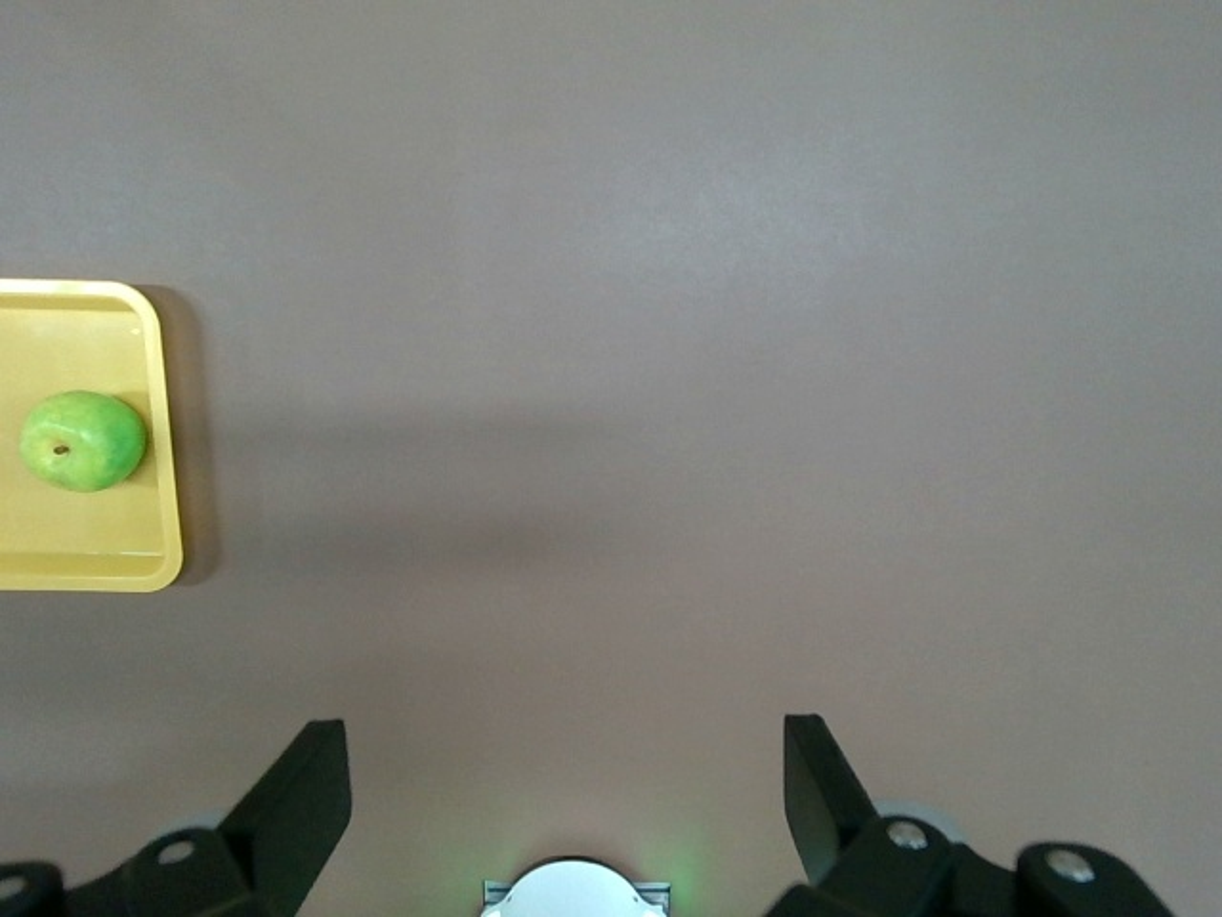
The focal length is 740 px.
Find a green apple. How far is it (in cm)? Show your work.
Pixel: (83, 438)
Edge pixels: (71, 490), (95, 392)
Size in pixels = sqrt((95 - 71)**2 + (490 - 392)**2) = 101 px
Physical size ~ 8.1 cm
Distance from the camera = focal length * physical size / size in pixels = 740 * 8.1 / 101 = 59.3 cm
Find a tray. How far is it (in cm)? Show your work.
Pixel: (69, 333)
Edge pixels: (91, 281), (91, 589)
Size in pixels = 589 - 281 = 308 px
Physical size ~ 26.4 cm
Distance from the camera = focal length * physical size / size in pixels = 740 * 26.4 / 308 = 63.4 cm
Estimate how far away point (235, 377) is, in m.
0.63
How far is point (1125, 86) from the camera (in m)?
0.58
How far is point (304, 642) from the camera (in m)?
0.68
